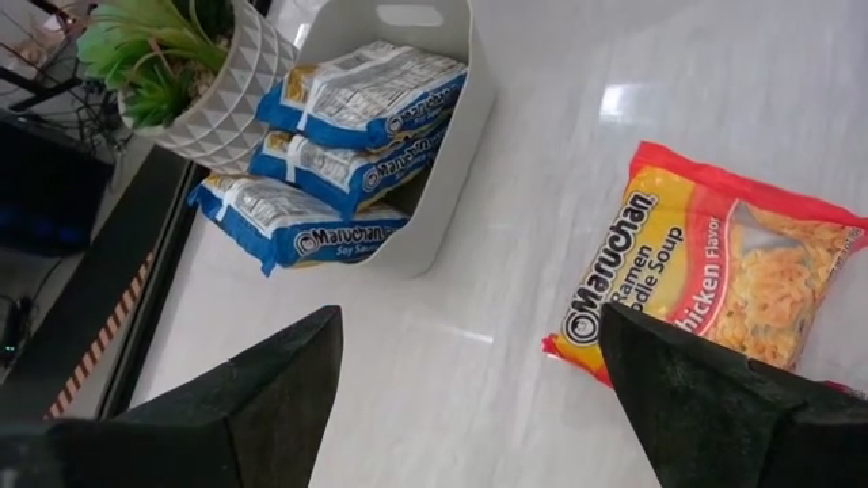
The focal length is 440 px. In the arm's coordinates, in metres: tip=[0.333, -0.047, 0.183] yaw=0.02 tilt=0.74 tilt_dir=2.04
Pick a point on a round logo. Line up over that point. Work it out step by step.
Round logo: at (579, 320)
Going straight down, the gripper lands at: (560, 360)
Offset right in the image ≈ 0.013 m
Offset up in the image ≈ 0.022 m
Image right, in the arm's axes = (cos(yaw), sin(yaw)) = (cos(0.02), sin(0.02)) = (1.000, 0.020)
Image up, in the arm's axes = (-sin(yaw), cos(yaw)) = (-0.020, 1.000)
Move = offset right * image right + offset up * image up = 0.013 * (1.000, 0.020) + 0.022 * (-0.020, 1.000) = (0.013, 0.022) m
Goal = tip + move = (0.333, -0.047) + (0.013, 0.022) = (0.346, -0.025) m
Length of the move = sqrt(0.013^2 + 0.022^2) = 0.026 m
Lined up before moving (within 0.02 m)? 0.026 >= 0.02, so no
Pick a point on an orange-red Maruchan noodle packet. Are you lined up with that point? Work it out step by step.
Orange-red Maruchan noodle packet: at (724, 251)
Going straight down, the gripper lands at: (560, 360)
Offset right in the image ≈ 0.090 m
Offset up in the image ≈ 0.052 m
Image right, in the arm's axes = (cos(yaw), sin(yaw)) = (cos(0.02), sin(0.02)) = (1.000, 0.020)
Image up, in the arm's axes = (-sin(yaw), cos(yaw)) = (-0.020, 1.000)
Move = offset right * image right + offset up * image up = 0.090 * (1.000, 0.020) + 0.052 * (-0.020, 1.000) = (0.089, 0.054) m
Goal = tip + move = (0.333, -0.047) + (0.089, 0.054) = (0.422, 0.007) m
Length of the move = sqrt(0.089^2 + 0.054^2) = 0.104 m
Lined up (within 0.02 m)? 0.104 >= 0.02, so no
